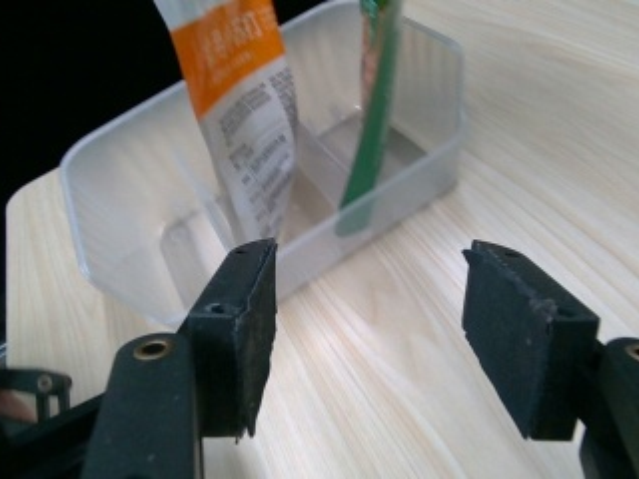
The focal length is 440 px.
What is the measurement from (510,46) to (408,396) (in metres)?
0.319

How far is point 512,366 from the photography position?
8.1 cm

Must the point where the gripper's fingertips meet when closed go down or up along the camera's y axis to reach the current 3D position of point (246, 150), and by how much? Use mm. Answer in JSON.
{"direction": "up", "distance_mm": 54}

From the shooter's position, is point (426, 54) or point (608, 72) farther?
point (608, 72)

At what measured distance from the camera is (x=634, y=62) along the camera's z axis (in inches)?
12.86

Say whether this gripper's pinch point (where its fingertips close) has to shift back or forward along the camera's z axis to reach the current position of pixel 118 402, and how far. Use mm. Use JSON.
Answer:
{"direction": "back", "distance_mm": 56}

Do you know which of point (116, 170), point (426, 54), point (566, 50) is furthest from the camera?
point (566, 50)

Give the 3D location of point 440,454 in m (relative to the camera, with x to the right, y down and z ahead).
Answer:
(0.059, 0.104, 0.208)

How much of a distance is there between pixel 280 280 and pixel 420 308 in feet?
0.279

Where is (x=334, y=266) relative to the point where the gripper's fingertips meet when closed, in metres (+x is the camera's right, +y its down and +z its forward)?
(-0.001, 0.012, 0.180)

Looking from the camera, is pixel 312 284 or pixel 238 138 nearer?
pixel 238 138

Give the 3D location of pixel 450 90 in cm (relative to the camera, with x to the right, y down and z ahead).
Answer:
(8.2, -9.3, 27.0)

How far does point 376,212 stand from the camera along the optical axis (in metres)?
0.269

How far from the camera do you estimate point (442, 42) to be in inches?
10.26

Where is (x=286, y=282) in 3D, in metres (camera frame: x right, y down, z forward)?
(-0.020, 0.027, 0.271)

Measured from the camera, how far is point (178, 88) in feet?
1.005

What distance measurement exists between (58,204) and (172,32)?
0.316 m

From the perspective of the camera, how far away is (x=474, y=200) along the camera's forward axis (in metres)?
0.292

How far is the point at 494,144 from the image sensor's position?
31.6 centimetres

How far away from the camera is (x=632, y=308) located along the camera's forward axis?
22.2 centimetres

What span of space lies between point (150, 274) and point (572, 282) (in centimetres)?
26.5

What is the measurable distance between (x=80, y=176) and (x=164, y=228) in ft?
0.271

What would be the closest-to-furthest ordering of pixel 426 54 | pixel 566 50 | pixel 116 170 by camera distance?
1. pixel 426 54
2. pixel 116 170
3. pixel 566 50

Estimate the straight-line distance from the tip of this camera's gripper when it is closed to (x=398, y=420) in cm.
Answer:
14.4

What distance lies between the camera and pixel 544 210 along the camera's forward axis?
27.2 centimetres

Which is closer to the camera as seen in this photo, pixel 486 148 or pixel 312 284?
pixel 312 284

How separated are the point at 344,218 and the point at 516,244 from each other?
0.108 m
